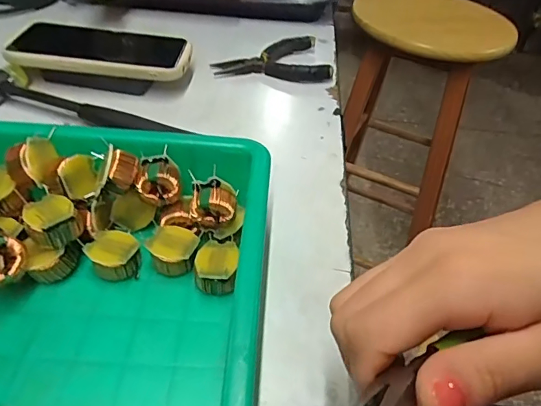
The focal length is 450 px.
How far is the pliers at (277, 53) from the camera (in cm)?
50.7
